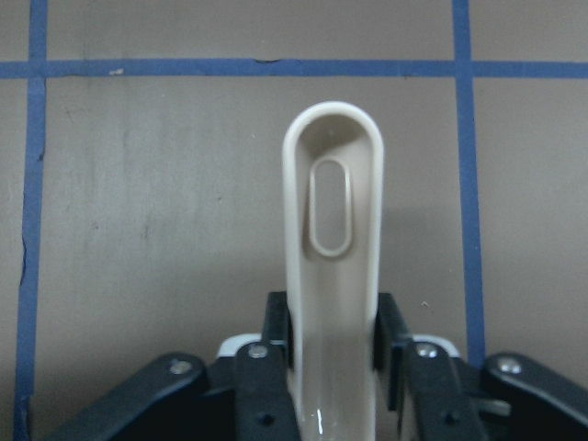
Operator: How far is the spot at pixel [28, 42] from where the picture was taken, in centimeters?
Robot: 24.0 cm.
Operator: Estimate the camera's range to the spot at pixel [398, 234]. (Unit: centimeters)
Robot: 23.4 cm.
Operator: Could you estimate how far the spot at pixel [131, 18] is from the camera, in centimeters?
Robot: 24.2 cm.
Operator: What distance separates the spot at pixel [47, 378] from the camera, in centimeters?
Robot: 22.5 cm.
